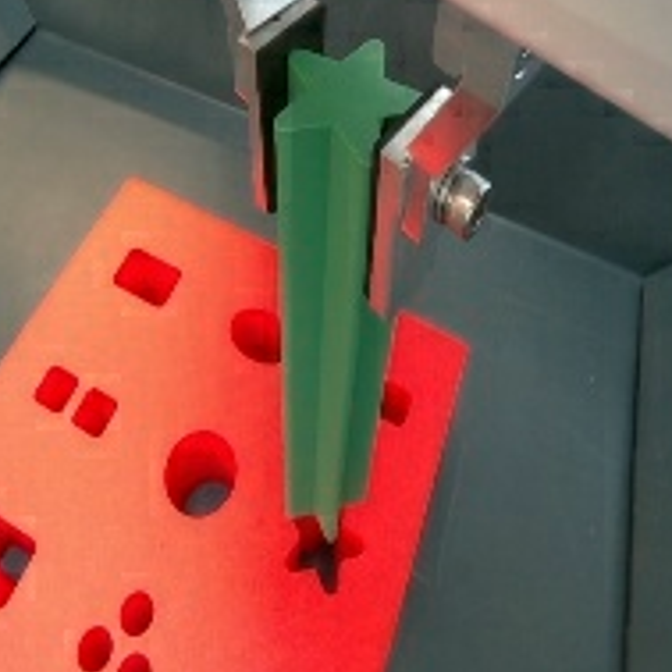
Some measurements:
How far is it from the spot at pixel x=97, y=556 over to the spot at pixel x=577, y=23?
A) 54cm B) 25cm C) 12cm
B
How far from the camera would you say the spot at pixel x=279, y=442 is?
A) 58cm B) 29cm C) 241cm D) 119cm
B
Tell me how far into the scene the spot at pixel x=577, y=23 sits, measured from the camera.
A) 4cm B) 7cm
B
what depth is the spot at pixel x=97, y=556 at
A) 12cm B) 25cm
B
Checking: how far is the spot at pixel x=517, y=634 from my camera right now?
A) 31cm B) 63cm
A
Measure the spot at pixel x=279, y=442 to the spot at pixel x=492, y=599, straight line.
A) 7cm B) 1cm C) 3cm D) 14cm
D
